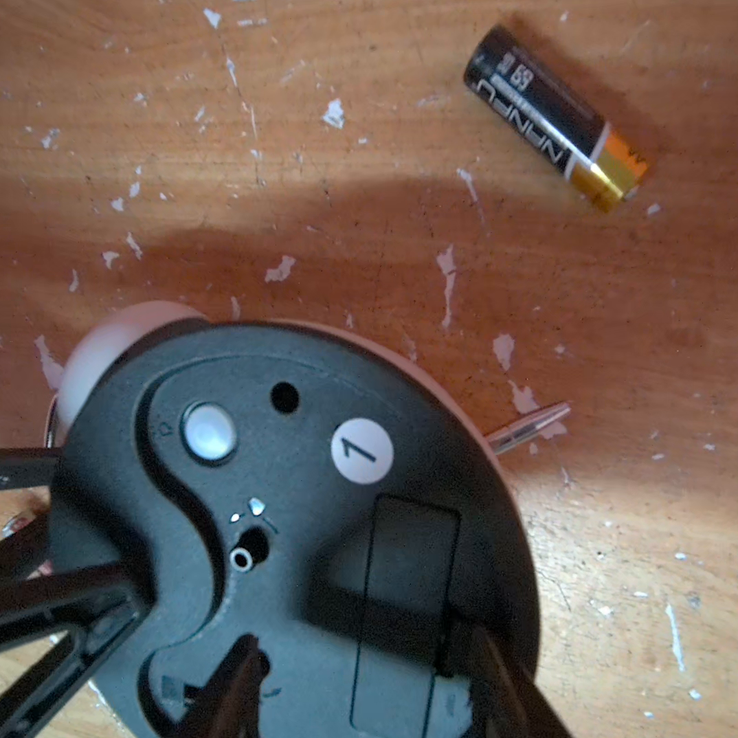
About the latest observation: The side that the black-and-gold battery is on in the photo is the right.
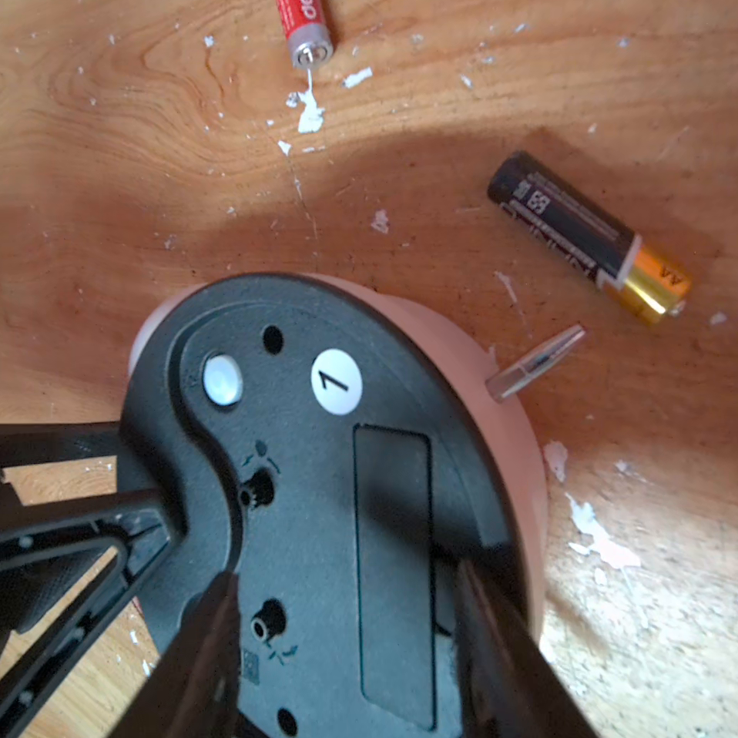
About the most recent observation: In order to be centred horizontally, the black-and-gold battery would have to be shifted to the left.
